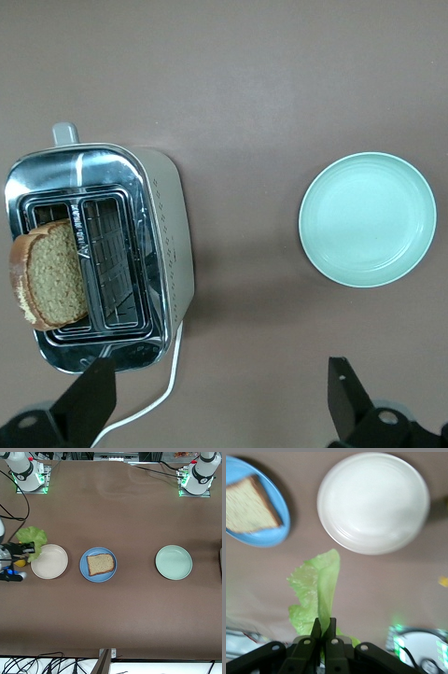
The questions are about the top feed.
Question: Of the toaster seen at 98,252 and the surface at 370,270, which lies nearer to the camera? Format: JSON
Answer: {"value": "toaster seen at 98,252"}

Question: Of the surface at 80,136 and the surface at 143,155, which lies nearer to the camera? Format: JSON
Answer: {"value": "surface at 143,155"}

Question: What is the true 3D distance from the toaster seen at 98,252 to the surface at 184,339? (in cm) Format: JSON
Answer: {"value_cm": 26.0}

